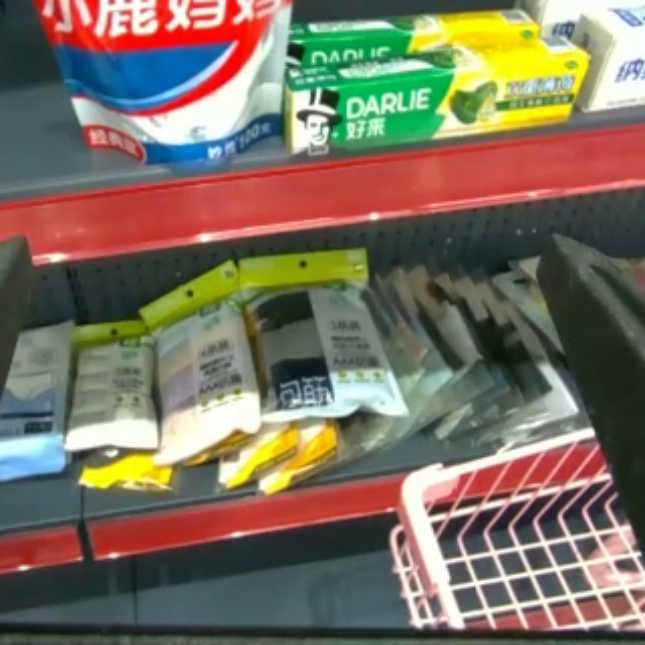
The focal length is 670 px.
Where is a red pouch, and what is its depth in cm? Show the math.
Pixel: (164, 41)
Endpoints: (49, 42), (287, 42)
Apparent span = 287 − 49 = 238 px
Actual span ≈ 13.4 cm
Depth = focal length × actual span / apparent span = 670 × 13.4 / 238 = 37.7 cm
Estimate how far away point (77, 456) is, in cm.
73.5
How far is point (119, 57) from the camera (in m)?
0.361
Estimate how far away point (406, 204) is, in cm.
42.5
